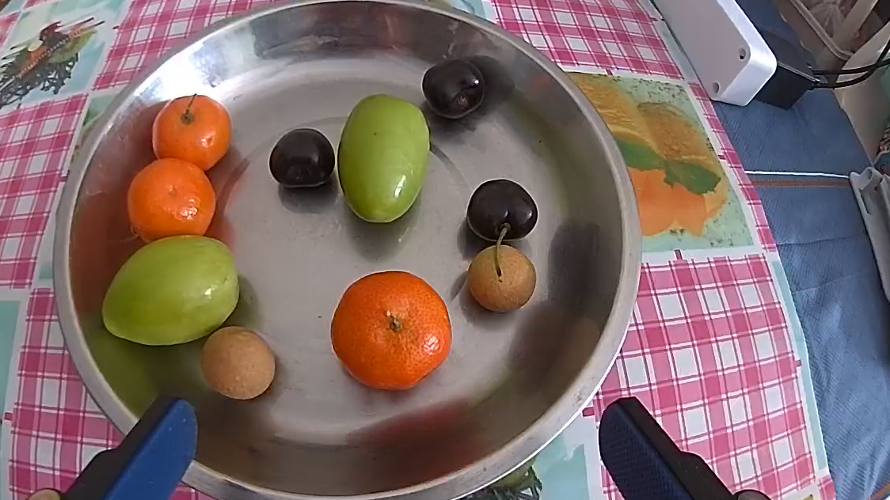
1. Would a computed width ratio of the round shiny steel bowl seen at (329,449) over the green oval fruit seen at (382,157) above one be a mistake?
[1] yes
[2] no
[2]
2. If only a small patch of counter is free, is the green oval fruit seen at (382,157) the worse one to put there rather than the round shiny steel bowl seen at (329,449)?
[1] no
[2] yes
[1]
